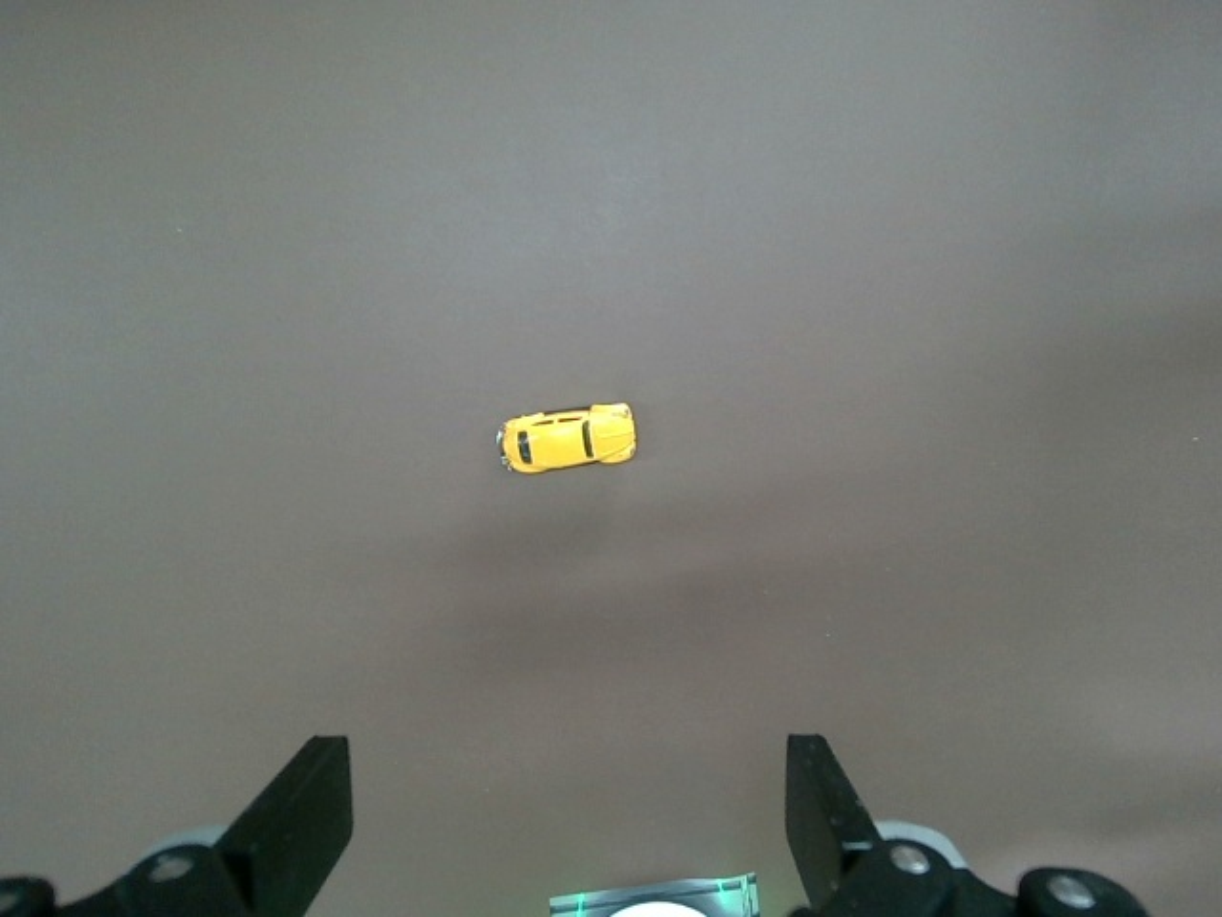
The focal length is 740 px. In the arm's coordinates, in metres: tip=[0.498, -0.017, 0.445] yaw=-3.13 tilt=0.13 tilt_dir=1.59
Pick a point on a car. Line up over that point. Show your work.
Car: pixel (569, 438)
Where the gripper would land: (602, 428)
Offset right in the picture: about -0.026 m
Offset up in the picture: about -0.006 m
Picture right, in the arm's axes = (cos(yaw), sin(yaw)) = (cos(-3.13), sin(-3.13)) = (-1.000, -0.012)
Picture up, in the arm's axes = (-sin(yaw), cos(yaw)) = (0.012, -1.000)
Move = offset right * picture right + offset up * picture up = -0.026 * (-1.000, -0.012) + (-0.006) * (0.012, -1.000) = (0.026, 0.006) m
Target = tip + move = (0.498, -0.017) + (0.026, 0.006) = (0.524, -0.011) m
Length of the move = sqrt(0.026^2 + 0.006^2) = 0.027 m
Lined up before moving (within 0.02 m)? 0.027 >= 0.02, so no
